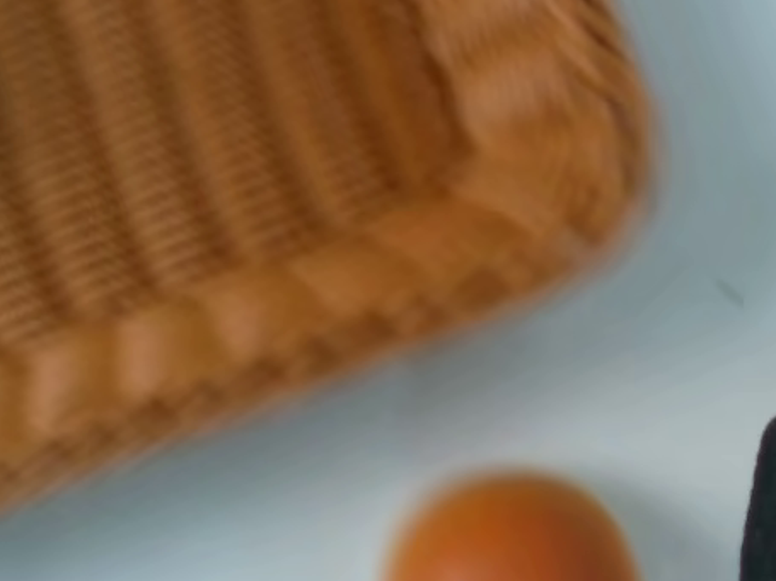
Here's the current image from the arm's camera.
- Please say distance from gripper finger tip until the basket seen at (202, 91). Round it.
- 20 centimetres, roughly.
